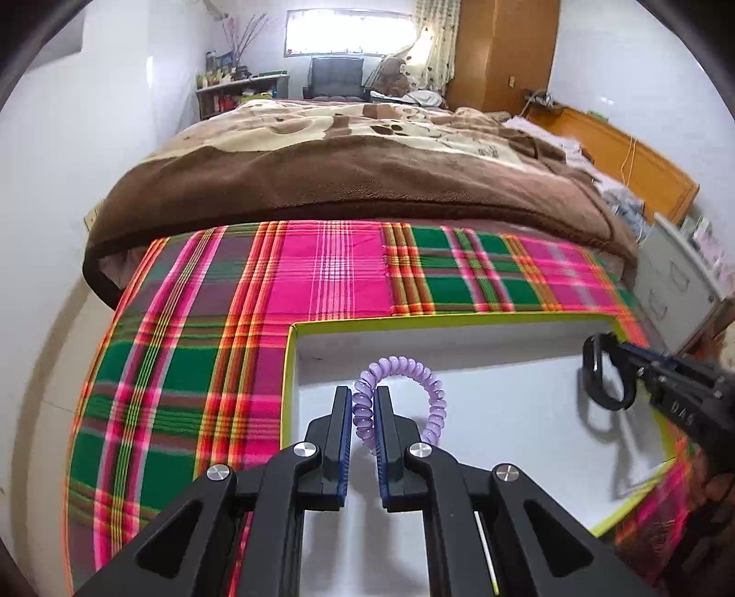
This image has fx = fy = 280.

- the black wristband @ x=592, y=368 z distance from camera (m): 0.150
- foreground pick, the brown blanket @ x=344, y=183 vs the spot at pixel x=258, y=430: spot at pixel x=258, y=430
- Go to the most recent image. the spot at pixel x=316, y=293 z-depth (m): 0.215
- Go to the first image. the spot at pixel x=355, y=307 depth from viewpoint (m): 0.208
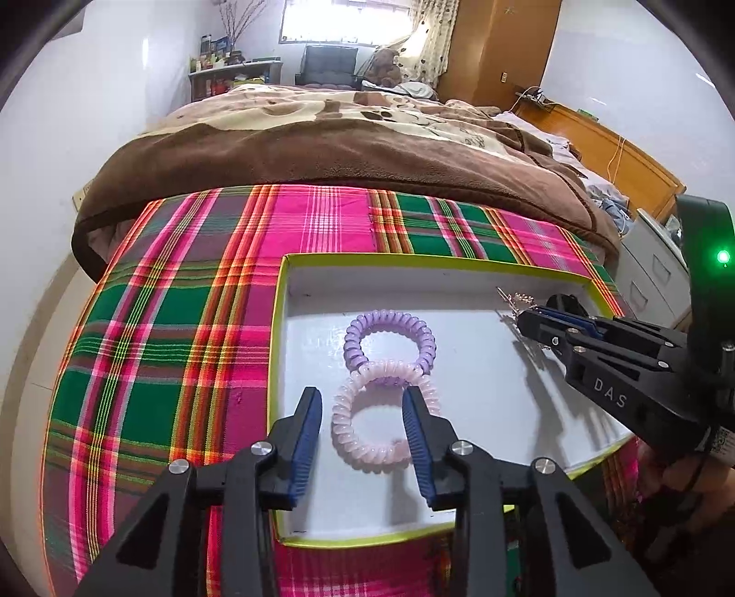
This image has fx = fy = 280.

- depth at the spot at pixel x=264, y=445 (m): 0.078
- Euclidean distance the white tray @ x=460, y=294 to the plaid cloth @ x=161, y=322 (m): 0.212
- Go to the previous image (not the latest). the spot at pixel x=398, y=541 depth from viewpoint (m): 0.109
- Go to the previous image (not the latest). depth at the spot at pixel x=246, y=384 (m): 0.161
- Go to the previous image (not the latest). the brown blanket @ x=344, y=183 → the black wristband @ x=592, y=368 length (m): 0.524
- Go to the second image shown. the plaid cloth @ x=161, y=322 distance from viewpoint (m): 0.154
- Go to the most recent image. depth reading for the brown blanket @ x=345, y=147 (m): 0.537
